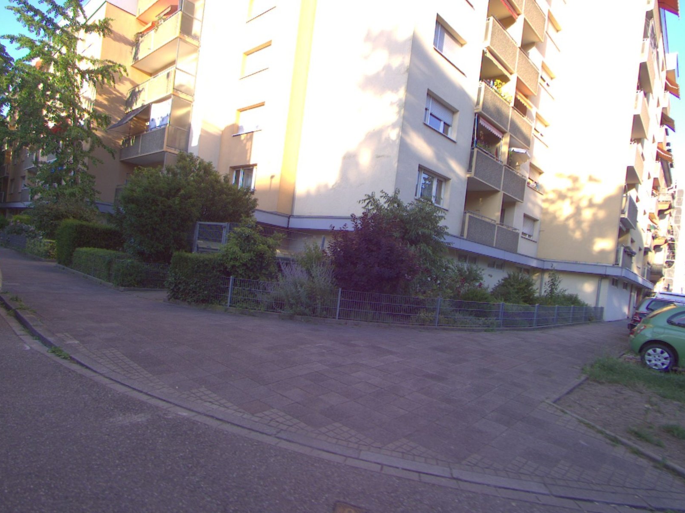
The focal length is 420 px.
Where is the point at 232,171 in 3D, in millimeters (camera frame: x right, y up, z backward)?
(-5511, 4088, -21291)

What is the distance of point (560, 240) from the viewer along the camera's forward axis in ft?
80.7

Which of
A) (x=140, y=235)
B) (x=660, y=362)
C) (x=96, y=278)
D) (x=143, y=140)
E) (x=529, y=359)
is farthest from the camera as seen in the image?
(x=143, y=140)

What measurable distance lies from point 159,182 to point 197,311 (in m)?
5.47

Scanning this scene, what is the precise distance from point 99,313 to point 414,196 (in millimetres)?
11222

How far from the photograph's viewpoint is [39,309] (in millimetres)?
7465

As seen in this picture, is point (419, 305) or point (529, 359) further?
point (419, 305)

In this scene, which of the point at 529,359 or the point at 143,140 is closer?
the point at 529,359

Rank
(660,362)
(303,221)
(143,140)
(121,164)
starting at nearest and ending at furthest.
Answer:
1. (660,362)
2. (303,221)
3. (143,140)
4. (121,164)

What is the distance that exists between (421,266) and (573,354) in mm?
4194

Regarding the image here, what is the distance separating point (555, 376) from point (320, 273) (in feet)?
15.8

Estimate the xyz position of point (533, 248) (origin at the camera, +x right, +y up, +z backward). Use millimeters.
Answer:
(11280, 432, -24922)

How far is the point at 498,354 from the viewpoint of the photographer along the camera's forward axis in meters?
8.25

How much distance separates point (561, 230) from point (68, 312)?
80.8ft

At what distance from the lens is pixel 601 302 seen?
2307 cm

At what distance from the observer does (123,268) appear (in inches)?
434

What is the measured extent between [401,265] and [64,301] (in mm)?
7275

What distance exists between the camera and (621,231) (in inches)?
1054

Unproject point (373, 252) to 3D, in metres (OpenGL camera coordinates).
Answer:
(0.76, 0.08, -10.18)

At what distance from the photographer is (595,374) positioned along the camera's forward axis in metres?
7.25

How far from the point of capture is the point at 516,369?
23.3 ft

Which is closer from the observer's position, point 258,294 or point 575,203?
point 258,294

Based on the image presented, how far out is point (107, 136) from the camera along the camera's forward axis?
24.9 metres
